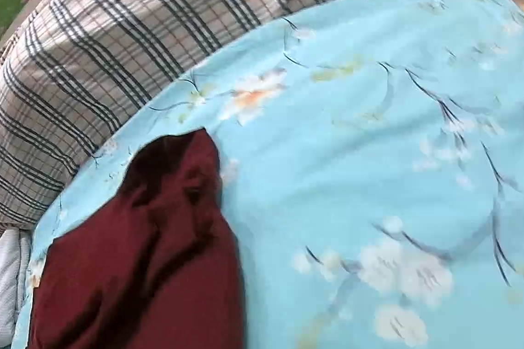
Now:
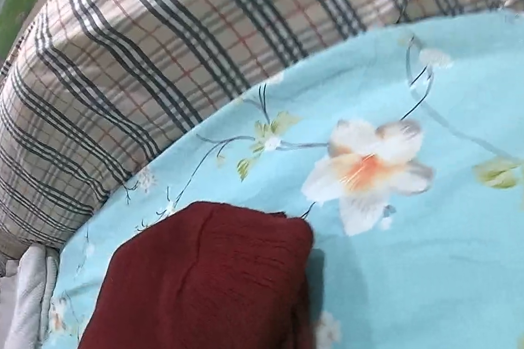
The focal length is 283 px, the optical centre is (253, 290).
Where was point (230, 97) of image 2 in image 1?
[171, 80]
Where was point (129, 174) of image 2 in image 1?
[96, 147]
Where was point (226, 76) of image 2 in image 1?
[168, 66]
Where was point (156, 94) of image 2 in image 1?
[119, 83]
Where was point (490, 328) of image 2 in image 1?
[316, 125]
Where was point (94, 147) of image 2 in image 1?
[70, 127]
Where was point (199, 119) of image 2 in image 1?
[149, 98]
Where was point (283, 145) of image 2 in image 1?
[207, 100]
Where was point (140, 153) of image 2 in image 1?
[106, 128]
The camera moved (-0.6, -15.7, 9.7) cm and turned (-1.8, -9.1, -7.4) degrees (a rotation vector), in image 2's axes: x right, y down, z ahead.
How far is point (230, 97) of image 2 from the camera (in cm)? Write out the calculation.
Same point in image 1: (171, 80)
Lens distortion: too large to triangulate
Depth by eye ≈ 29.5 cm
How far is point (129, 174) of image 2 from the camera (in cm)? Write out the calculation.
Same point in image 1: (96, 147)
Lens distortion: too large to triangulate
Depth by eye ≈ 39.8 cm
